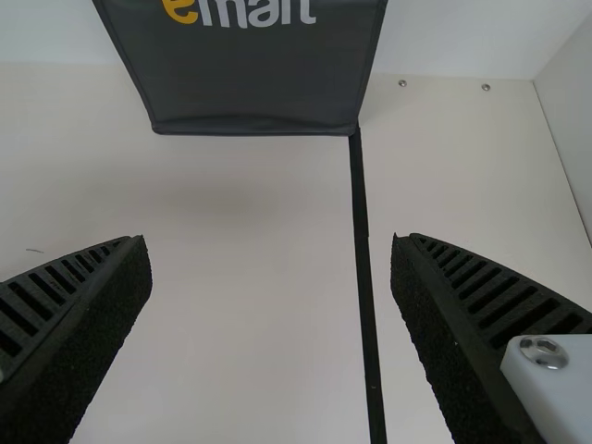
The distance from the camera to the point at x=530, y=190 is 20.3 in.
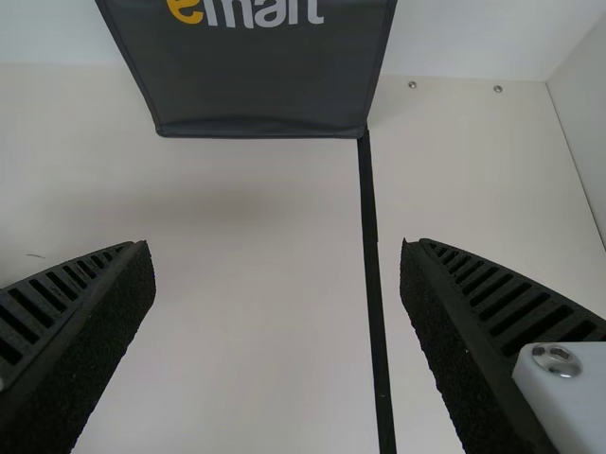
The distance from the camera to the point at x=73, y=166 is 19.7 in.
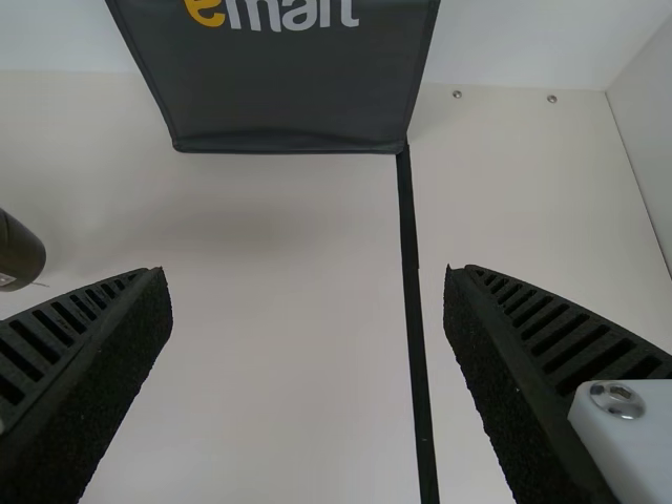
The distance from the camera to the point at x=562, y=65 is 22.5 in.
